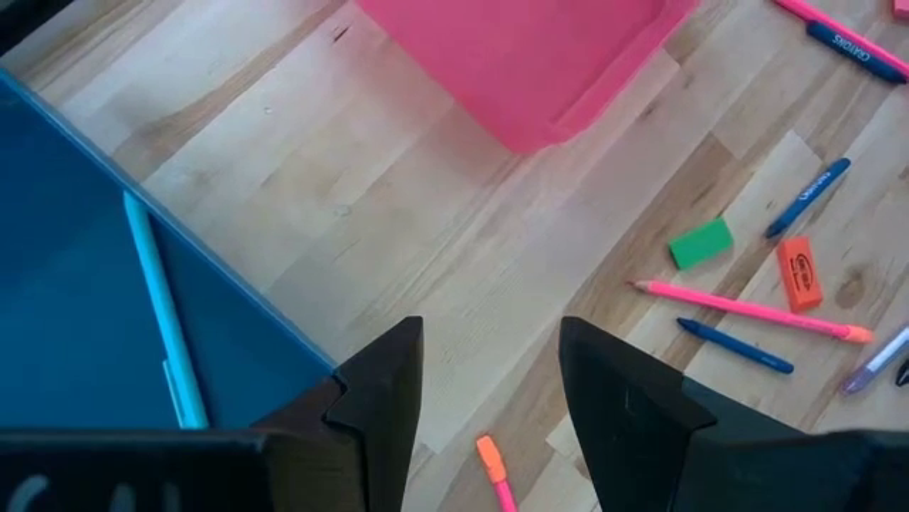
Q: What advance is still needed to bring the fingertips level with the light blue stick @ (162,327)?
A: 113 mm
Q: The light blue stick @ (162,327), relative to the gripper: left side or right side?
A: Left
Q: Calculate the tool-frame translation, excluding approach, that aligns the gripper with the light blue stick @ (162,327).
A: Left: 163 mm / down: 58 mm
